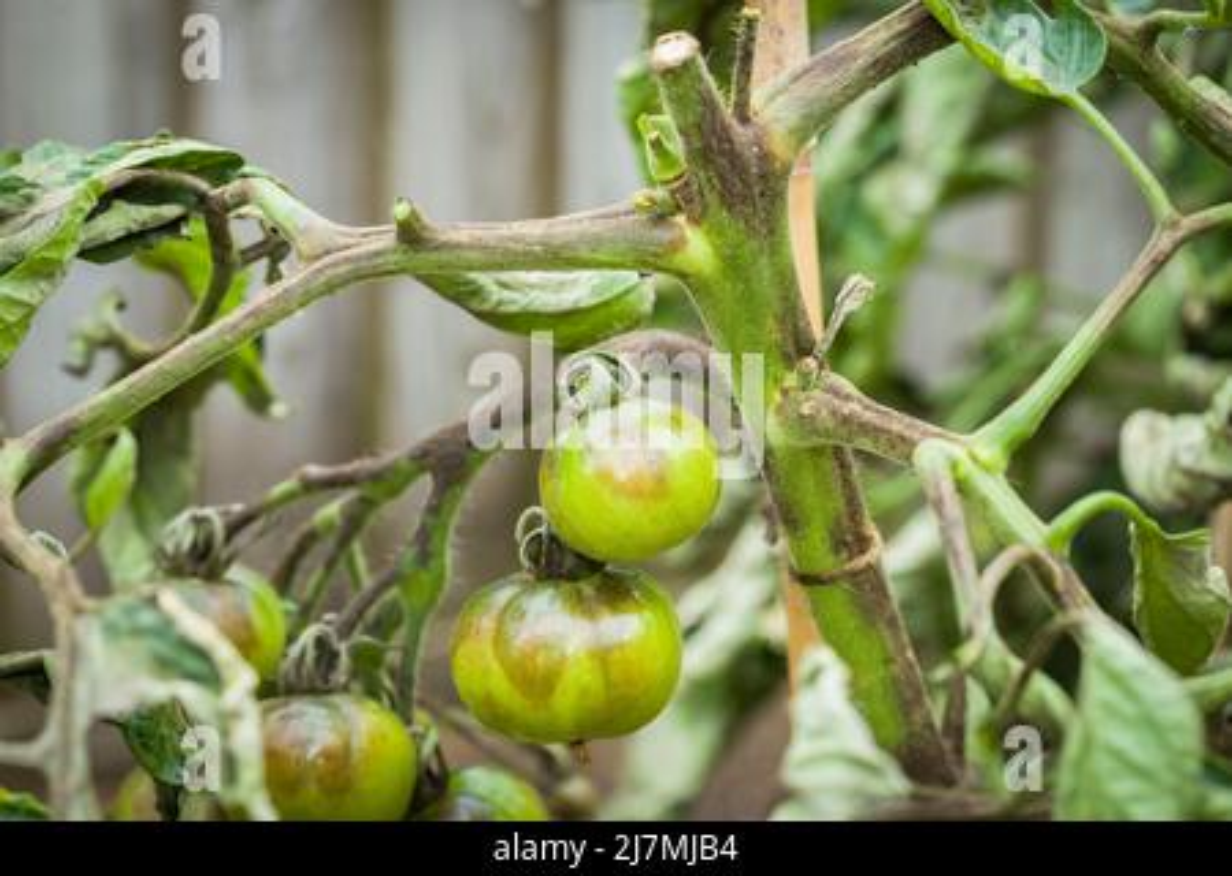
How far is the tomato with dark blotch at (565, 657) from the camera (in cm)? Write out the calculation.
Endpoints: (450, 657), (682, 657)
Real size ≈ 5.1 cm
Size in the image = 682 − 450 = 232 px
Focal length ≈ 2900 px
Distance = focal length × real size ÷ size in the image = 2900 × 5.1 ÷ 232 = 63.7 cm
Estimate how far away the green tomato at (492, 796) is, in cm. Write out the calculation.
Endpoints: (417, 816), (551, 816)
Real size ≈ 3.3 cm
Size in the image = 551 − 417 = 134 px
Distance = focal length × real size ÷ size in the image = 2900 × 3.3 ÷ 134 = 71.4 cm
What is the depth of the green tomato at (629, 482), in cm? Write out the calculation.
Endpoints: (537, 481), (721, 481)
Real size ≈ 3.9 cm
Size in the image = 721 − 537 = 184 px
Distance = focal length × real size ÷ size in the image = 2900 × 3.9 ÷ 184 = 61.5 cm
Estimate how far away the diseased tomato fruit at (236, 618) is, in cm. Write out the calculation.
Endpoints: (176, 579), (271, 679)
Real size ≈ 3.3 cm
Size in the image = √((271 − 176)² + (679 − 579)²) = 138 px
Distance = focal length × real size ÷ size in the image = 2900 × 3.3 ÷ 138 = 69.3 cm
